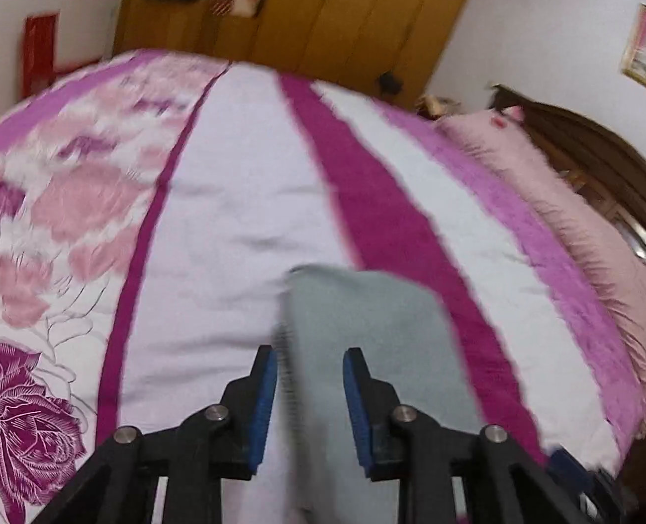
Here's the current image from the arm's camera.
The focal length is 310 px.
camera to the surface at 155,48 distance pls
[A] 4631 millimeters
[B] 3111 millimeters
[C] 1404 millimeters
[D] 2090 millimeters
[D]

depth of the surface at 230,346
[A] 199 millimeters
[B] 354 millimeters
[A]

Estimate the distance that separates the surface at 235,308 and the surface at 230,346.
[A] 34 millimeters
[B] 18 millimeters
[A]

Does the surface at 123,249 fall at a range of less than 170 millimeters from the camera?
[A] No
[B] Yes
[A]

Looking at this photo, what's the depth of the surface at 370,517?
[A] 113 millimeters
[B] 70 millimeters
[A]

